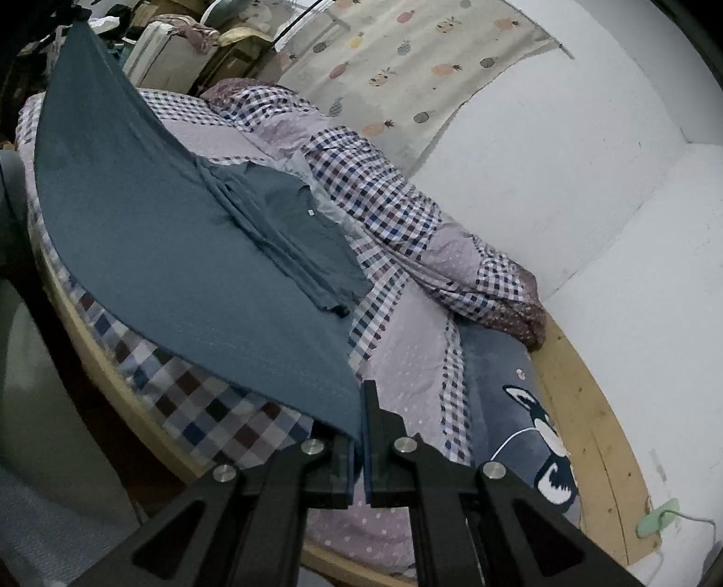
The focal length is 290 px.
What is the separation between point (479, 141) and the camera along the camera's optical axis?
1303mm

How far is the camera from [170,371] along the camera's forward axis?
11.38 inches

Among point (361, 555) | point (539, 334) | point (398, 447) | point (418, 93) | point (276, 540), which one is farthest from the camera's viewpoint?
point (418, 93)

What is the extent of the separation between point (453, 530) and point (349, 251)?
730 millimetres

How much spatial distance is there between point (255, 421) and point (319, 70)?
1.84 meters

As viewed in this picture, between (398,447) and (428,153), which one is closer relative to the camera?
(398,447)

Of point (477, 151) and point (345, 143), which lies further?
point (477, 151)

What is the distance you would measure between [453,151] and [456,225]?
1.510 feet

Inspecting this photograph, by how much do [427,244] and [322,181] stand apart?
0.48 meters

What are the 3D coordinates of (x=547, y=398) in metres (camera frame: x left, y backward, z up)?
(-0.717, -0.873, -0.387)

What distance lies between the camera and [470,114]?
4.127 ft

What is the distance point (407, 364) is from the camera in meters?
0.70

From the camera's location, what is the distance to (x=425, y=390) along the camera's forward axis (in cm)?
68.9

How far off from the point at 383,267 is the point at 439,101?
42.03 inches

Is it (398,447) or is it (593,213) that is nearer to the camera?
(398,447)

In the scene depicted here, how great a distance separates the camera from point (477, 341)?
3.581 feet

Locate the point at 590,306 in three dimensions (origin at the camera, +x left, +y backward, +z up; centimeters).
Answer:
(-115.4, -110.2, -4.1)

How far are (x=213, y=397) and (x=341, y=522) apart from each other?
0.25 m

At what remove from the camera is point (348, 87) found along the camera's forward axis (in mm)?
1350

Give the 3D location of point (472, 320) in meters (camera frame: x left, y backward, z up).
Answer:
(-0.491, -1.201, -0.116)

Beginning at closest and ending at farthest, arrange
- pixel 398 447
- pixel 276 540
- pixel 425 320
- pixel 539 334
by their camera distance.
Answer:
pixel 276 540
pixel 398 447
pixel 425 320
pixel 539 334

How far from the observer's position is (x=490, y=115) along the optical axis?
123.0 cm

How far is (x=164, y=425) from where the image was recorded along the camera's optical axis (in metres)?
0.27
